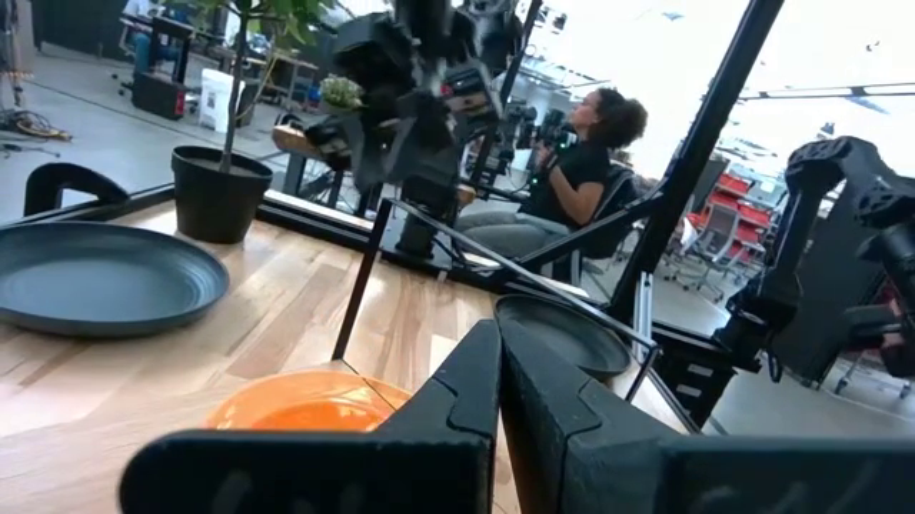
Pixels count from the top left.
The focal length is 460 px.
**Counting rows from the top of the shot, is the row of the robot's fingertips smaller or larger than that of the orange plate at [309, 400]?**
Smaller.

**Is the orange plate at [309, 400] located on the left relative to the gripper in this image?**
Yes.

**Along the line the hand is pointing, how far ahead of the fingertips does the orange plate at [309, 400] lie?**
About 0.163 m.

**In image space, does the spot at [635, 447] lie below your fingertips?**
Yes.

